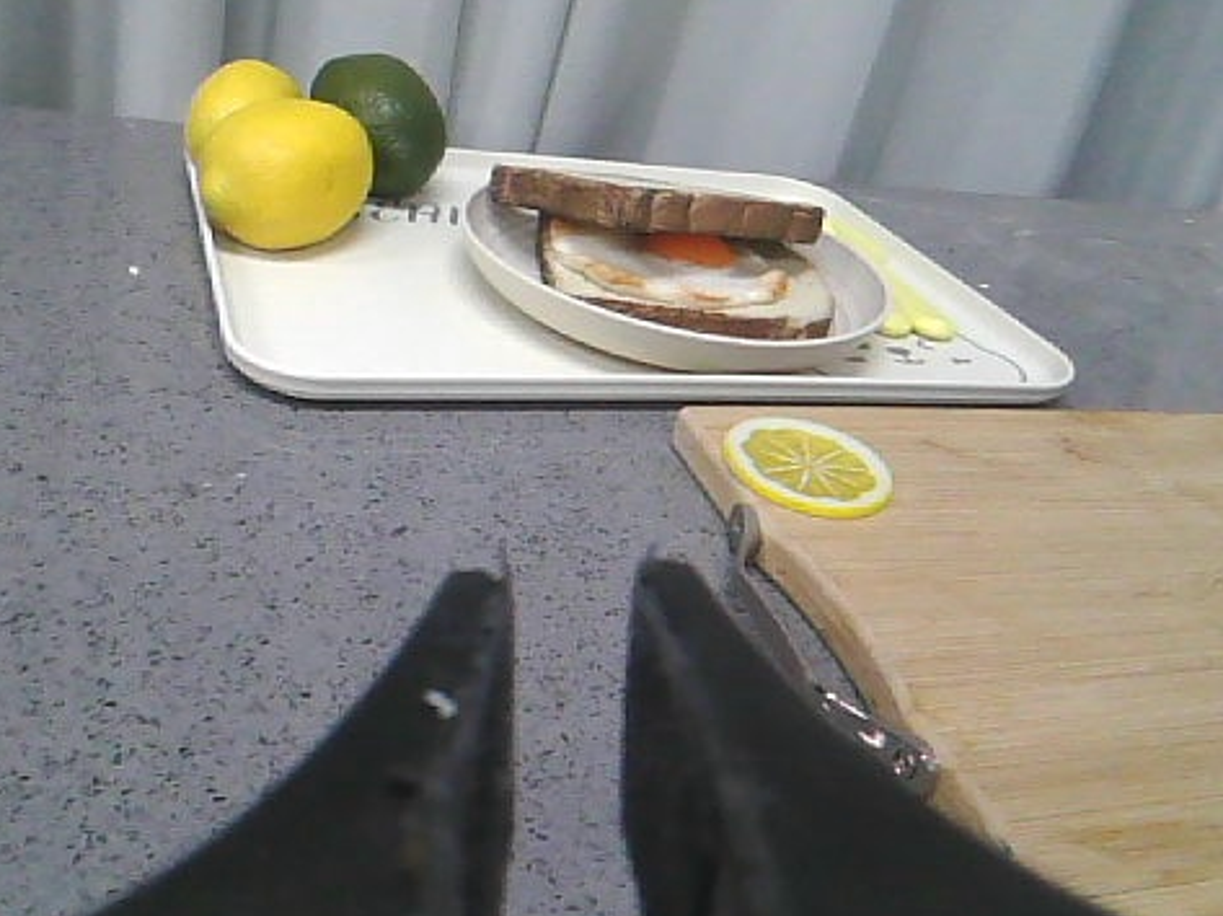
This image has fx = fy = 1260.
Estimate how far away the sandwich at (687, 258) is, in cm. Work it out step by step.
Actual span ≈ 13.7 cm
Endpoints: (537, 237), (821, 277)
Span in pixels = sqrt((821 - 537)^2 + (277 - 237)^2) = 287 px
Depth = focal length * actual span / span in pixels = 1260 * 13.7 / 287 = 60.1 cm
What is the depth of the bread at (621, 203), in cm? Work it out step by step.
Actual span ≈ 15.3 cm
Endpoints: (488, 188), (820, 227)
Span in pixels = sqrt((820 - 488)^2 + (227 - 188)^2) = 334 px
Depth = focal length * actual span / span in pixels = 1260 * 15.3 / 334 = 57.7 cm
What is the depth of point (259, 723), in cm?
30.5
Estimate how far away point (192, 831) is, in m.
0.274
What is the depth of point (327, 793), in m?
0.078
